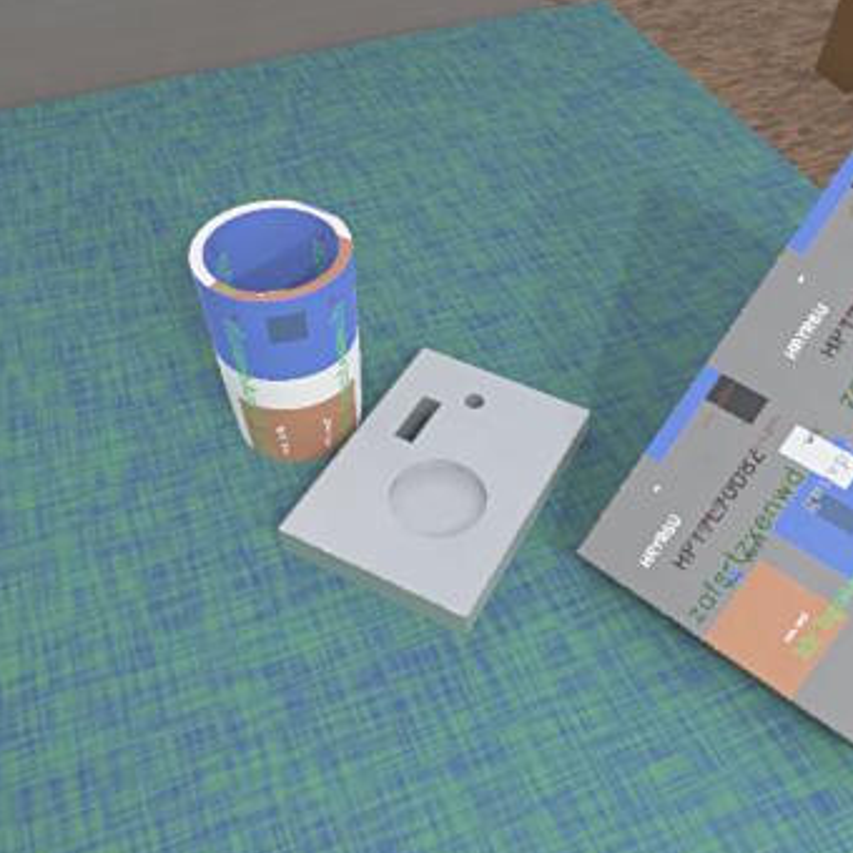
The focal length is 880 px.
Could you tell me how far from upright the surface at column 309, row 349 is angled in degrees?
1°
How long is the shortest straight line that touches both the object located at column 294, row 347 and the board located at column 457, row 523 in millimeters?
7 millimetres
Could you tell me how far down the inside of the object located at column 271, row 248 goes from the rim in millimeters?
88 millimetres
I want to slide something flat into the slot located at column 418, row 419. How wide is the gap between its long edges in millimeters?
10 millimetres
